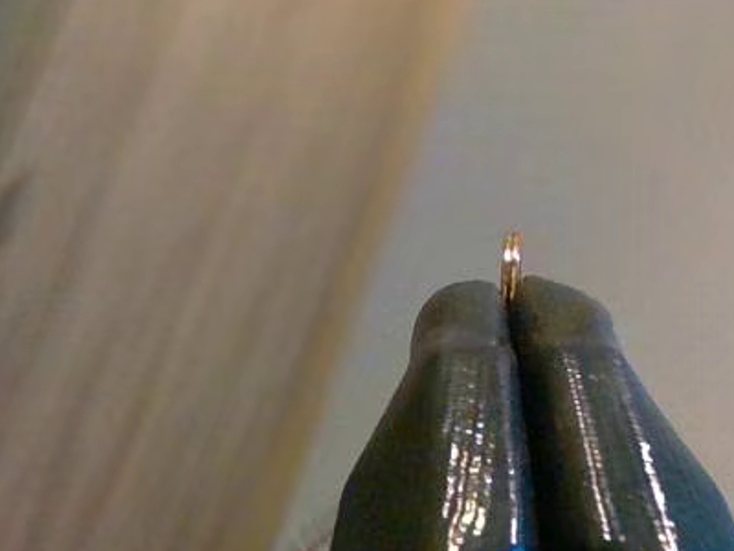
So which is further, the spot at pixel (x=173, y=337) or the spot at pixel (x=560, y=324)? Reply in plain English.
Of the spot at pixel (x=173, y=337) and the spot at pixel (x=560, y=324), the one sitting further away is the spot at pixel (x=173, y=337).
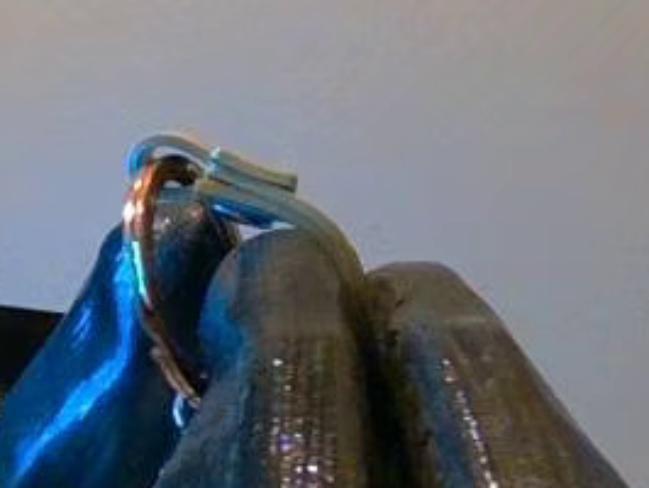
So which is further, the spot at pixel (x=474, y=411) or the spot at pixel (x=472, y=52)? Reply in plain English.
Of the spot at pixel (x=474, y=411) and the spot at pixel (x=472, y=52), the one sitting further away is the spot at pixel (x=472, y=52).
